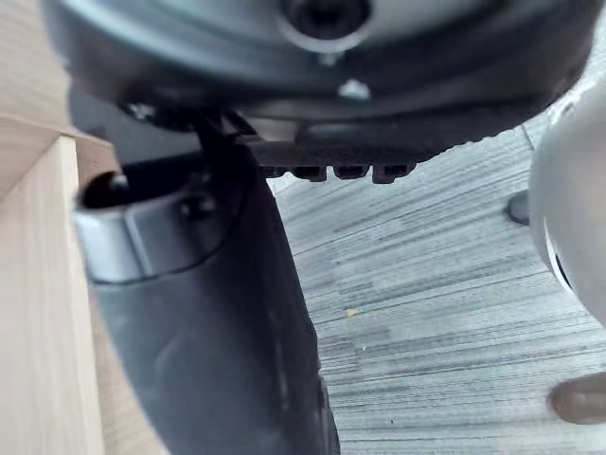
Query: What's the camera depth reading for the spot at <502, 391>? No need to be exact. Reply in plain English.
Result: I'd estimate 50 cm.
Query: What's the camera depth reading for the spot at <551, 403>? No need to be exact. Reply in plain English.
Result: I'd estimate 47 cm.
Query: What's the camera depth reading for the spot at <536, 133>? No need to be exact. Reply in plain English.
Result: I'd estimate 49 cm.
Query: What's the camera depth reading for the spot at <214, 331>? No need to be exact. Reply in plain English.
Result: I'd estimate 5 cm.
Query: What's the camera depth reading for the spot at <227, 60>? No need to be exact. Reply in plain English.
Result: I'd estimate 4 cm.
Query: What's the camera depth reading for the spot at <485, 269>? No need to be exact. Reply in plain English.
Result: I'd estimate 52 cm.
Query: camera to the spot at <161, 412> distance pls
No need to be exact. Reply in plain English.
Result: Roughly 5 cm from the viewpoint.
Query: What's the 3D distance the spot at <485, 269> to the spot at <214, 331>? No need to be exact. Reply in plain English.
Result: roughly 59 cm
